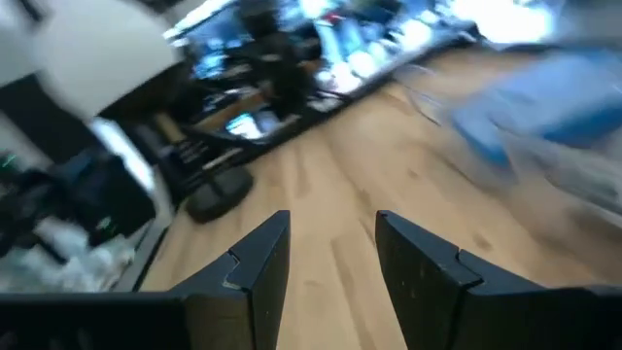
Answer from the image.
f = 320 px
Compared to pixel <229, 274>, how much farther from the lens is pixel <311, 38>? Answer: 47.4 centimeters
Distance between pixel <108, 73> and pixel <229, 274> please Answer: 51.1 centimeters
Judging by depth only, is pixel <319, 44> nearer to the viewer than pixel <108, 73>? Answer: Nope
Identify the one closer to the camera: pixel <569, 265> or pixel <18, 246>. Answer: Pixel <569, 265>
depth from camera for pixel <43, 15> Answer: 45.5 centimeters
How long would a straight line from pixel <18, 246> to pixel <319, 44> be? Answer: 70.1 centimeters
